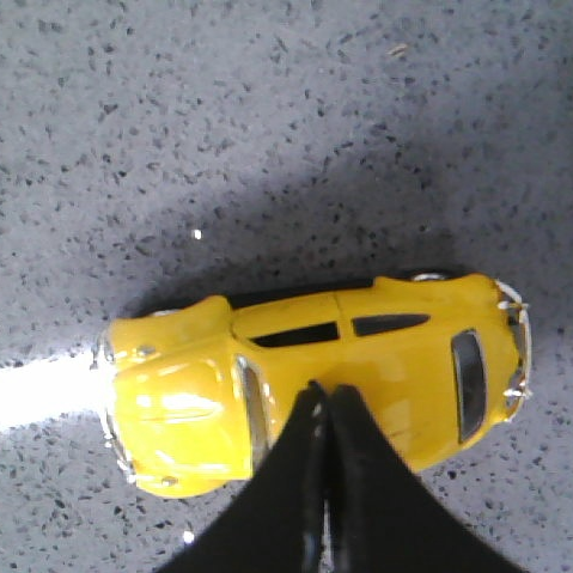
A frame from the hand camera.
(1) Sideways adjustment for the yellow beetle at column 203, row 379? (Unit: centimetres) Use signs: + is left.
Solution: +2.9
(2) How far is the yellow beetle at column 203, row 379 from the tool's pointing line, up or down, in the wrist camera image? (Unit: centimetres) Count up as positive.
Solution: +0.4
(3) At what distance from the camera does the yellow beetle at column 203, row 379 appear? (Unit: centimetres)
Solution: 12.9
